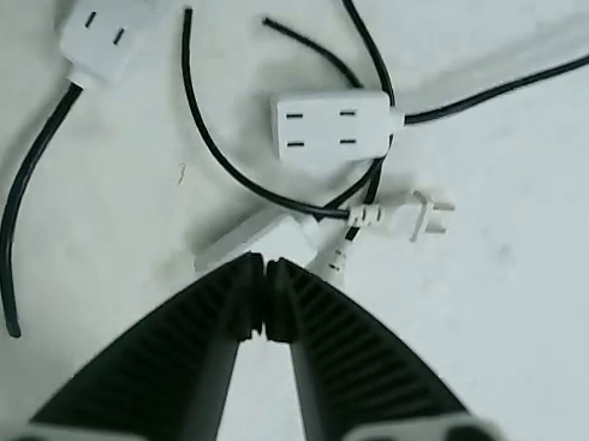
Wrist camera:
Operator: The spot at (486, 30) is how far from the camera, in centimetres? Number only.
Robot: 24.2
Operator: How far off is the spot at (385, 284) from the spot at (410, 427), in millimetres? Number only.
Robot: 191
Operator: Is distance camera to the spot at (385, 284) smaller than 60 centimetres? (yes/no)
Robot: yes
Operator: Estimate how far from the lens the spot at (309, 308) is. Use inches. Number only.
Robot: 4.3
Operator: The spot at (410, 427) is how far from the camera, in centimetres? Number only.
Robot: 7.9
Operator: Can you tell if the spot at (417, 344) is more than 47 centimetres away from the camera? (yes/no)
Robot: no
